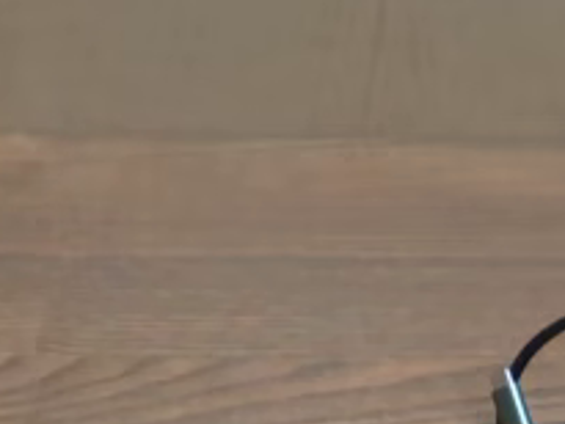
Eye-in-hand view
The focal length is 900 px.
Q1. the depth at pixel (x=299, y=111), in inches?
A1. 24.8 in

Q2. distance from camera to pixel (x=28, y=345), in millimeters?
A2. 393 mm

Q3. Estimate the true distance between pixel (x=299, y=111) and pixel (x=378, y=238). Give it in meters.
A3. 0.147 m

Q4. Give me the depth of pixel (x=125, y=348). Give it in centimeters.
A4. 39.9 cm

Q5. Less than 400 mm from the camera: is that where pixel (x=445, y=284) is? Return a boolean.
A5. false

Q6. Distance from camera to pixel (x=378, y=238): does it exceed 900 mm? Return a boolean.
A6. false

